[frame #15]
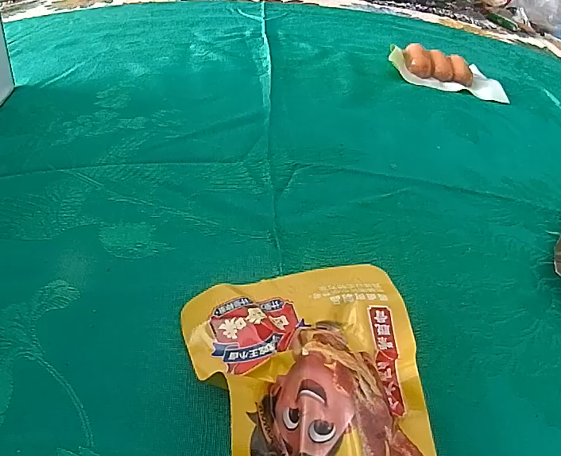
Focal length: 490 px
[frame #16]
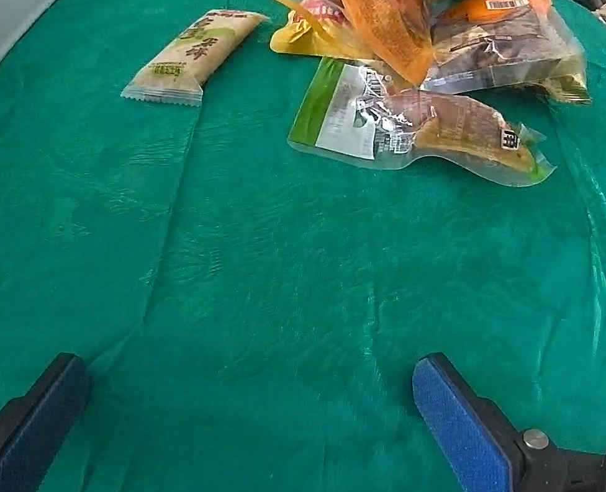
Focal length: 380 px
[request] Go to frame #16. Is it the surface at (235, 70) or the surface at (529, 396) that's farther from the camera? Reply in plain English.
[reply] The surface at (235, 70), it's more distant.
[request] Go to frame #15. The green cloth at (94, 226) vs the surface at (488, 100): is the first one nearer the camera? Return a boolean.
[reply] true
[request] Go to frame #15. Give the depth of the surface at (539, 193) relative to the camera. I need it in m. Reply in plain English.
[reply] Around 0.231 m.
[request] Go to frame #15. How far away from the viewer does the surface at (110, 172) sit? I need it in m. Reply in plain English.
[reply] The camera is 0.206 m from the surface at (110, 172).
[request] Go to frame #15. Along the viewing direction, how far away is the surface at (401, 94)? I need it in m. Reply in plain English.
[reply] The surface at (401, 94) sits about 0.299 m away.
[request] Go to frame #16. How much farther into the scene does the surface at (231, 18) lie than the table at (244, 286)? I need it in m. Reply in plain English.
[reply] Just about 0.075 m.
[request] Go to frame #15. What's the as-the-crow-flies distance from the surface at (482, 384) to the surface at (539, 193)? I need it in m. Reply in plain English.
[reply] About 0.137 m, straight-line.
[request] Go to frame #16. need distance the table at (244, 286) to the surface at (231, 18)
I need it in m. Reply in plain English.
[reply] That's roughly 0.172 m.
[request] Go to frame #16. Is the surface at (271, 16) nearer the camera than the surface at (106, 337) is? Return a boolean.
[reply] false
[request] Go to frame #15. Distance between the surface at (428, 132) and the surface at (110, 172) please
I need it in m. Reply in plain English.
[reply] Best guess: 0.166 m.
